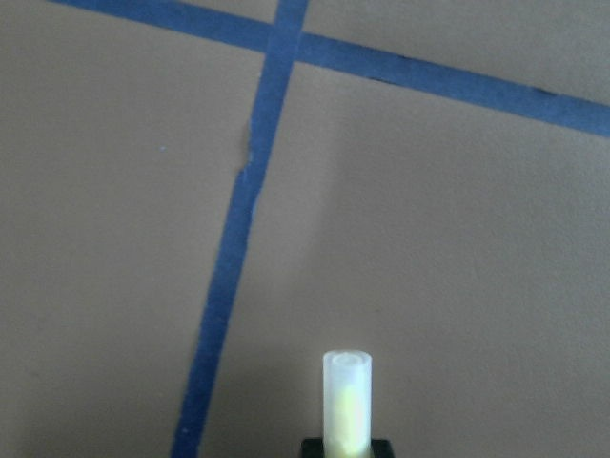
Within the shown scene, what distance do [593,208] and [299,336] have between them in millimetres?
111

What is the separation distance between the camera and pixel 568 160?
0.150 m

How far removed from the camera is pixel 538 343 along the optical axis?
154 mm

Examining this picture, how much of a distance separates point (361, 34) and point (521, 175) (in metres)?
0.073

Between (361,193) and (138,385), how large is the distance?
10.9 cm

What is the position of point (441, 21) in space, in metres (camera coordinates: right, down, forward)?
(0.046, -0.070, 0.150)

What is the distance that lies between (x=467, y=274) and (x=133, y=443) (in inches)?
5.46

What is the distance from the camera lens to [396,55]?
151 millimetres

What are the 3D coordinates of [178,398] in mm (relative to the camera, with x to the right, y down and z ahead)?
(-48, 64, 164)

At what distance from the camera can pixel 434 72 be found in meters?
0.151

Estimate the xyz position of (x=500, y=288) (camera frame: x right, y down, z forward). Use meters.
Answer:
(0.068, 0.021, 0.154)

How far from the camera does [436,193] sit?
154 mm

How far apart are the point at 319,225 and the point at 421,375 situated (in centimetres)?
6.5

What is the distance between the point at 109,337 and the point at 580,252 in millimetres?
172

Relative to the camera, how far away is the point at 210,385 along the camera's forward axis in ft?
0.535

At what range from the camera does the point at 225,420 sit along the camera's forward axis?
164 mm

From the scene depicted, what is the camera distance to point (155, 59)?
0.157 metres

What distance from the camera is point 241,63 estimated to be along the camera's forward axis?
15.5cm
